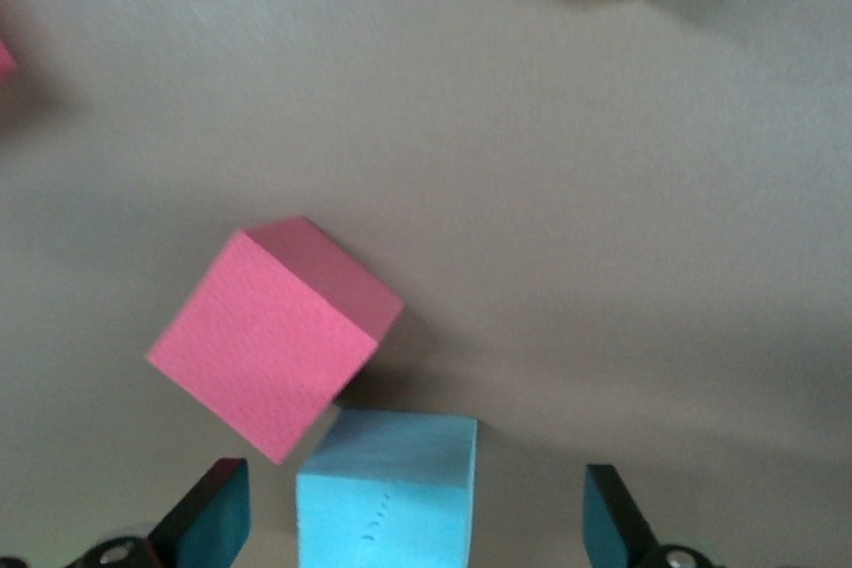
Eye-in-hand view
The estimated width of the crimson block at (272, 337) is 5.9 centimeters.
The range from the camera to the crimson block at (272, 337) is 19.1 centimeters.
